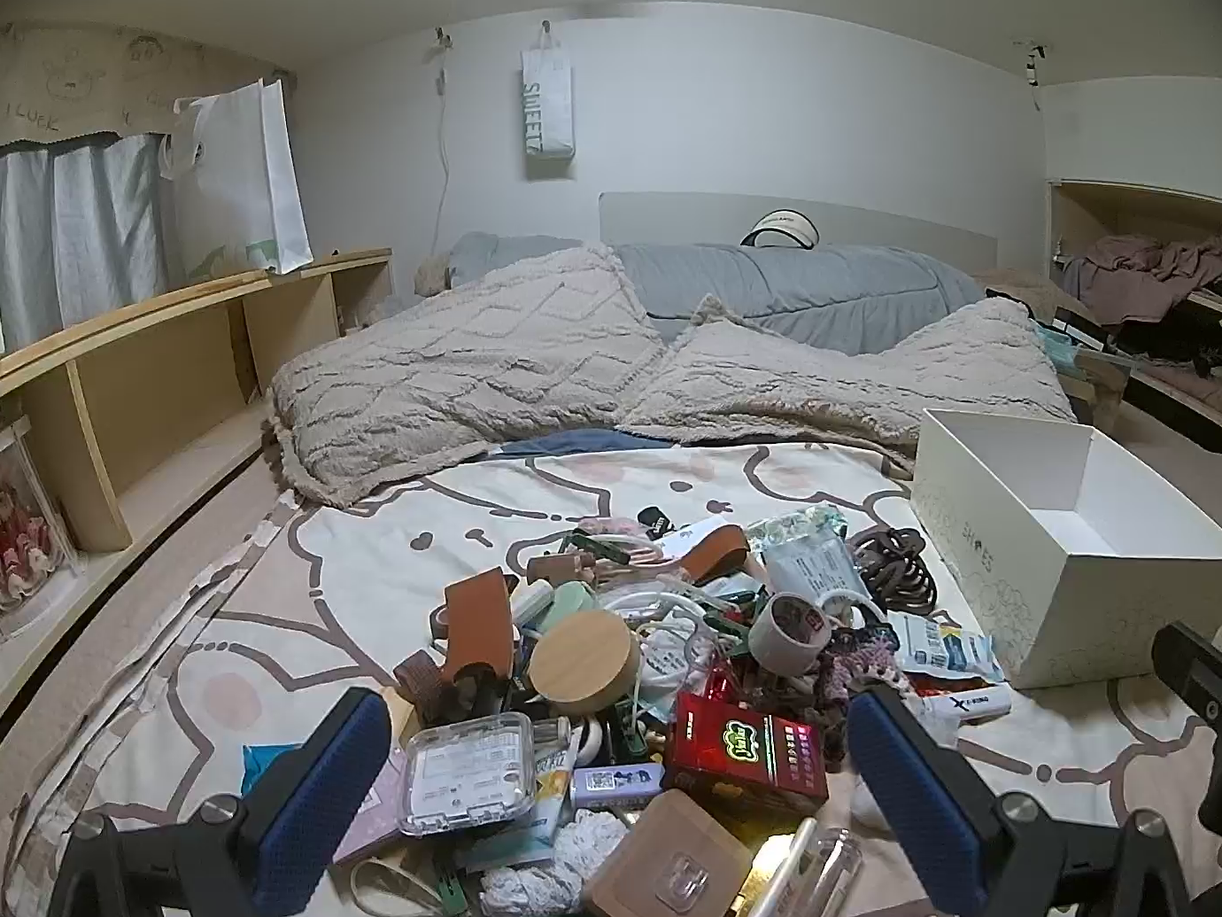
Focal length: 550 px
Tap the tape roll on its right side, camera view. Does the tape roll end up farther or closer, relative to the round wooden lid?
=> Closer.
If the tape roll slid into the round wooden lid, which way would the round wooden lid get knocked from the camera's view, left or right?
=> Left.
